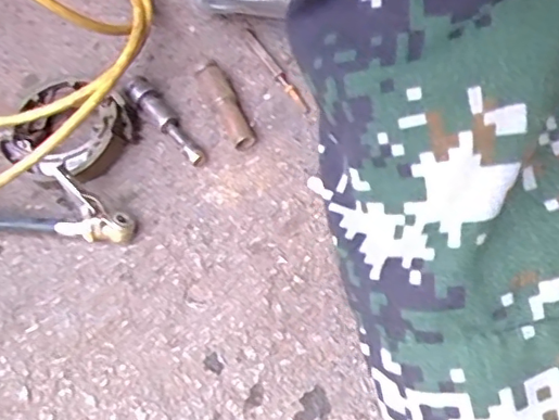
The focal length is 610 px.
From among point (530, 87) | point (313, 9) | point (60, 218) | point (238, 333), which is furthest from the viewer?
point (60, 218)

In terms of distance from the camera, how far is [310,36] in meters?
0.215

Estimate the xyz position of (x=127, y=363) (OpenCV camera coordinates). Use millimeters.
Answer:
(-103, 104, 413)

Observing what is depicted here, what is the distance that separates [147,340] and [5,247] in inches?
5.29

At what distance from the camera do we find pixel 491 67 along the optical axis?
182 mm

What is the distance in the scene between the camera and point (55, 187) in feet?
1.535

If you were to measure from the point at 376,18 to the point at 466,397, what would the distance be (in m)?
0.126

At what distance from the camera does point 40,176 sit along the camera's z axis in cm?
45.1

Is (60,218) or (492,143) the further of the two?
(60,218)

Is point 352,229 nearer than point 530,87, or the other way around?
point 530,87

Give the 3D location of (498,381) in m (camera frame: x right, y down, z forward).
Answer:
(0.068, 0.053, 0.193)

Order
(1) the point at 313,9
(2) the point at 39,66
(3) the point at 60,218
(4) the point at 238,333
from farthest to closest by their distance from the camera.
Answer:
(2) the point at 39,66, (3) the point at 60,218, (4) the point at 238,333, (1) the point at 313,9

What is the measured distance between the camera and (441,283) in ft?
0.620

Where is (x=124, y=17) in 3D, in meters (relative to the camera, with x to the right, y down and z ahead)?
(-0.139, -0.172, 0.544)

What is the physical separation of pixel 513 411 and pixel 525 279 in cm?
4.2

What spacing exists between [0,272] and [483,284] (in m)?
0.373

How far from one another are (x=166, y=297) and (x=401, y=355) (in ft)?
0.837

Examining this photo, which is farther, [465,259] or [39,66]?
[39,66]

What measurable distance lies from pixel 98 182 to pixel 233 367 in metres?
0.178

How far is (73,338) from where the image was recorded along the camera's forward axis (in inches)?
16.68

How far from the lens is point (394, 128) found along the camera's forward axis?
0.198m

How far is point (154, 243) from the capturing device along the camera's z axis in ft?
1.474

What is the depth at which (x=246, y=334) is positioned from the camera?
0.415m
